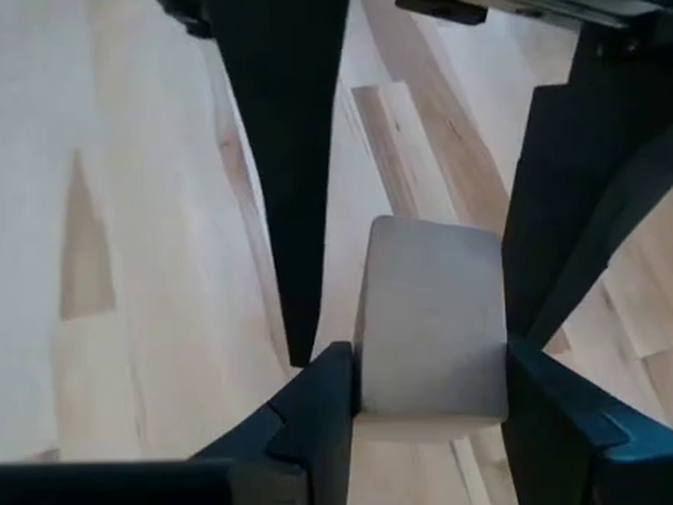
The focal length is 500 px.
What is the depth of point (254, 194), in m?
0.334
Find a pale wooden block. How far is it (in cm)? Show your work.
Location: (432, 310)
Edges: (357, 328), (504, 328)
Apparent size = 504 − 357 = 147 px
True size ≈ 3.3 cm
Distance = focal length × true size ÷ apparent size = 500 × 3.3 ÷ 147 = 11.2 cm
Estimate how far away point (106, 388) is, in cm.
27.7
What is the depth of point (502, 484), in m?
0.291
